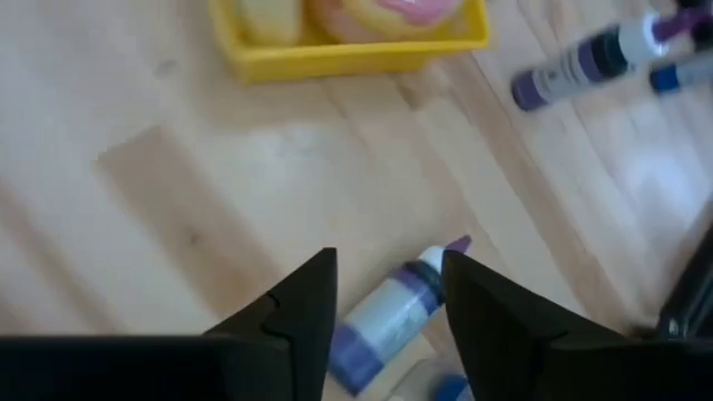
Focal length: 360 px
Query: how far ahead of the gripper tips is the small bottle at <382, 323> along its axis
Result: 6.2 cm.
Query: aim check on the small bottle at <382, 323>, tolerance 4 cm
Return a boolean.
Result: False
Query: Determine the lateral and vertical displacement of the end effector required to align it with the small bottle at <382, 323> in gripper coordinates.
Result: Right: 0.3 cm and down: 7.3 cm.
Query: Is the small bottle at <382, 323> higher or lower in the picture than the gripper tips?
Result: Lower.
